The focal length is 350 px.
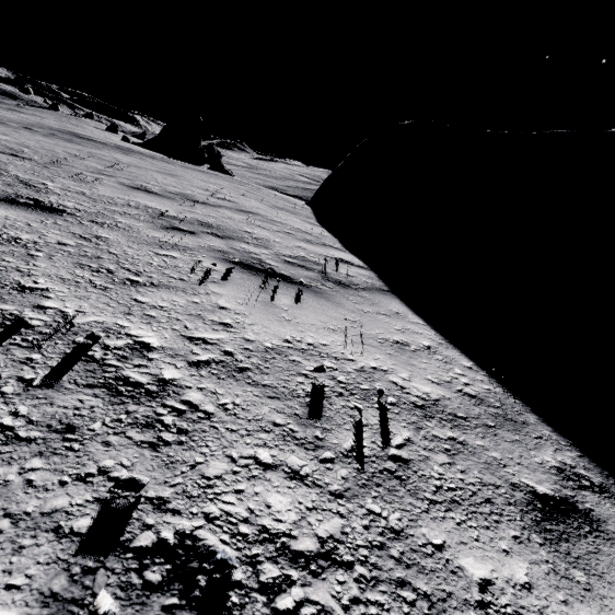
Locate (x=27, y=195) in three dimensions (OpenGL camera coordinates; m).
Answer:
(-2.90, 1.15, -3.70)

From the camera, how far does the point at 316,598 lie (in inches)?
32.1

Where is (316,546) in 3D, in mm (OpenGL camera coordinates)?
(26, -661, -939)

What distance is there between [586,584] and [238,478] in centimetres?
116

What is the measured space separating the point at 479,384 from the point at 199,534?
2072 mm

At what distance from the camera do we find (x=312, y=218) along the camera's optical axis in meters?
10.4

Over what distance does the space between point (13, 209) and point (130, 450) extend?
126 inches

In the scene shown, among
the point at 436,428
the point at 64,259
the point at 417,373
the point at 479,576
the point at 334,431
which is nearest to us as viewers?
the point at 479,576

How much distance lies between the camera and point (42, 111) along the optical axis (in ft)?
161

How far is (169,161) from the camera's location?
15281mm

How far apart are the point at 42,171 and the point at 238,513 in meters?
6.38

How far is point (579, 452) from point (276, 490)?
1.79 meters

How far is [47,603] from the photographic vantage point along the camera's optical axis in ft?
2.20

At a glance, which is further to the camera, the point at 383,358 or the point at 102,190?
the point at 102,190

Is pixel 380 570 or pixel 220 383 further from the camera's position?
pixel 220 383

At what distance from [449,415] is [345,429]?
705mm

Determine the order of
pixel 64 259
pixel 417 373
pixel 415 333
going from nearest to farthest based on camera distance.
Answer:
pixel 417 373 → pixel 64 259 → pixel 415 333

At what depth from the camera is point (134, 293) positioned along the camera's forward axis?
7.10 feet

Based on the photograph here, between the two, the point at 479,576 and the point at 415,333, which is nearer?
the point at 479,576

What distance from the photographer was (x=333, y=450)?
1.32 meters

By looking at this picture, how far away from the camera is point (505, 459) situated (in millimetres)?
1606

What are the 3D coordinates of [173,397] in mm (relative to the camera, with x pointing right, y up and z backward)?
(-516, -352, -1342)

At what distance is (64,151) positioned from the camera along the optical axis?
861cm
